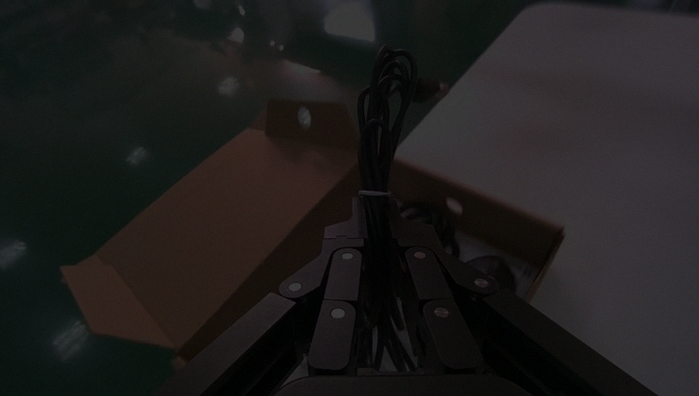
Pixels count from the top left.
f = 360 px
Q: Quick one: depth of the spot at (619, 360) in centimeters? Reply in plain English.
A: I'd estimate 24.3 centimetres.
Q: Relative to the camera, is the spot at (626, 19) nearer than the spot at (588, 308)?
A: no
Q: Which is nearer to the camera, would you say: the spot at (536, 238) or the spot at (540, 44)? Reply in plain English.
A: I'd say the spot at (536, 238).
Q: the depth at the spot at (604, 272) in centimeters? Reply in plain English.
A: It's roughly 28.4 centimetres from the lens.
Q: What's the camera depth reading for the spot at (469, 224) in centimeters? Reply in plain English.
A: Looks like 31.8 centimetres.
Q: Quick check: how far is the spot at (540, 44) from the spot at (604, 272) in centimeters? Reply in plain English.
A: The distance is about 36.4 centimetres.
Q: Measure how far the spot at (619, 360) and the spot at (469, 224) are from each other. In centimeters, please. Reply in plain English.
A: It comes to 14.0 centimetres.
